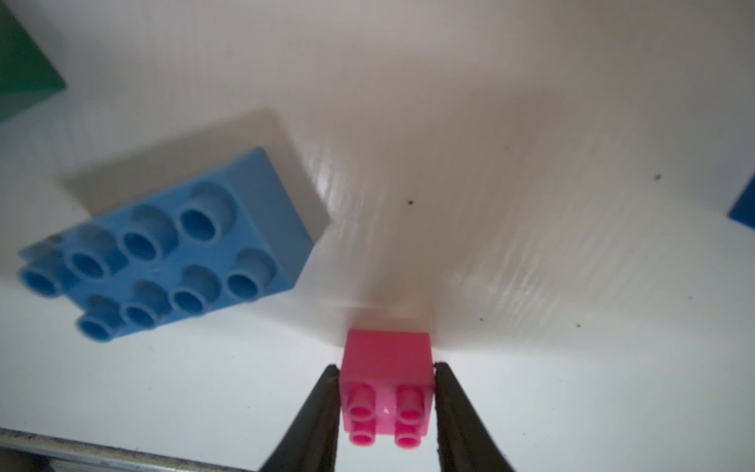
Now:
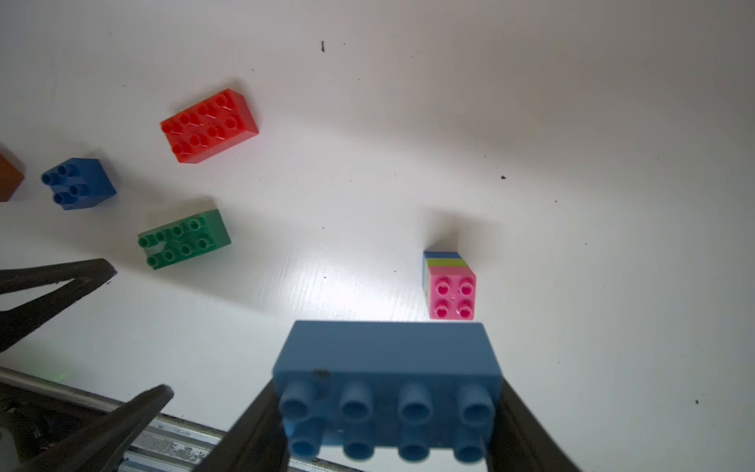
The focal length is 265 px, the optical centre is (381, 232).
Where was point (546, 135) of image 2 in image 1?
out of view
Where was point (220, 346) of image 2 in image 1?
[156, 352]
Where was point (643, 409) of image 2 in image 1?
out of view
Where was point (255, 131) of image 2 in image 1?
out of view
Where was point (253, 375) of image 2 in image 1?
[246, 397]
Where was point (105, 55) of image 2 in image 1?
out of view
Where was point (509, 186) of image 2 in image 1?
out of view
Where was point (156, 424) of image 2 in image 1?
[91, 456]
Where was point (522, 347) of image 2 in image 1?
out of view
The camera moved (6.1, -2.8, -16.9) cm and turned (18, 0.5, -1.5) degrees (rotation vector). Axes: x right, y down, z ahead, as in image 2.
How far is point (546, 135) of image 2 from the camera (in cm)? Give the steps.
In image 1: out of view, so can't triangulate
Depth by eye ≈ 22.3 cm
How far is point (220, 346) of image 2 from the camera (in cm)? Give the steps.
In image 1: (156, 352)
Lens distortion: small, but non-square pixels can throw off triangulation
Depth by eye ≈ 26.1 cm
